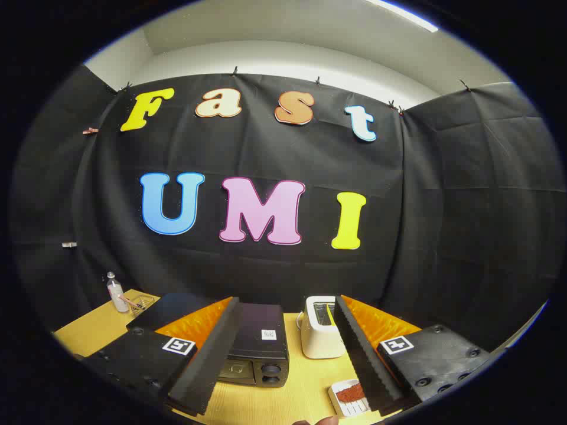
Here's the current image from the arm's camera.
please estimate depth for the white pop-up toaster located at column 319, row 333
Depth: 36.8 cm.
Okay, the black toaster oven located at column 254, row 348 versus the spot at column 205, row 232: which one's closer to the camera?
It looks like the black toaster oven located at column 254, row 348 is nearer.
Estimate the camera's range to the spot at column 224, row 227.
The camera is 79.1 cm from the spot at column 224, row 227.
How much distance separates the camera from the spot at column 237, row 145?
I'd estimate 81.1 cm.
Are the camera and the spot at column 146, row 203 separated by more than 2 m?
no
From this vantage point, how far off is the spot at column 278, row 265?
About 82.4 cm from the camera.
